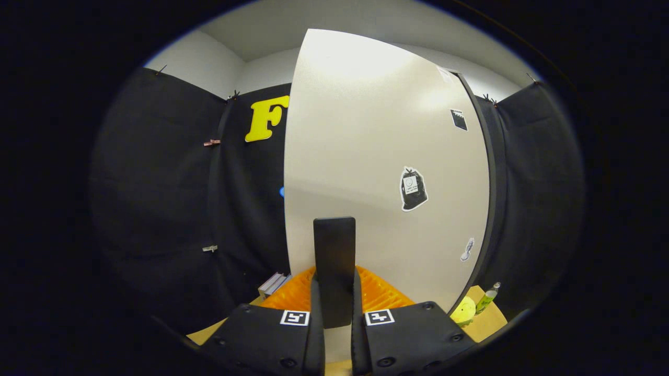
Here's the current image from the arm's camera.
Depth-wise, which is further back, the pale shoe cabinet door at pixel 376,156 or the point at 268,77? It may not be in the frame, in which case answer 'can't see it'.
the point at 268,77
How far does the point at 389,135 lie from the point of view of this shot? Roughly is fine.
about 149 millimeters
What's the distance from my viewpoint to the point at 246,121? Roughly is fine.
about 856 millimeters
